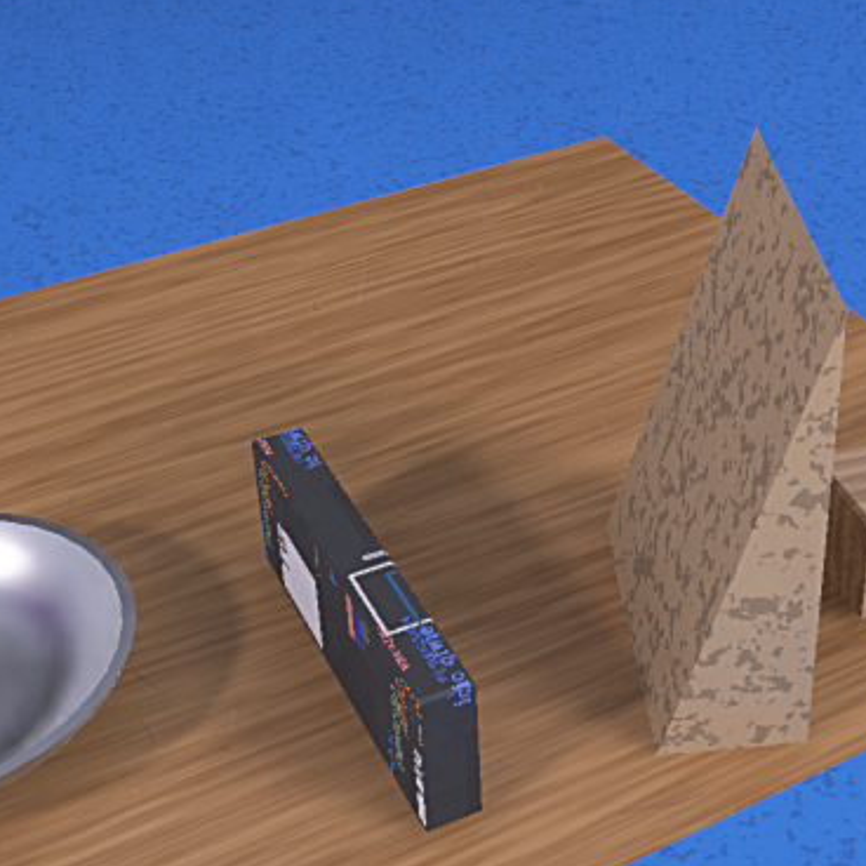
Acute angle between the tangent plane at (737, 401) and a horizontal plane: 73°
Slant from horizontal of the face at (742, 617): 90°
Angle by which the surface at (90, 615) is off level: 45°
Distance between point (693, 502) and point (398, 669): 7 centimeters
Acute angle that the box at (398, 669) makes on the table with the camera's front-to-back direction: 22°
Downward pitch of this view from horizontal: 35°
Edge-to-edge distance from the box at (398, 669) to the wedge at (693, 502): 4 centimeters
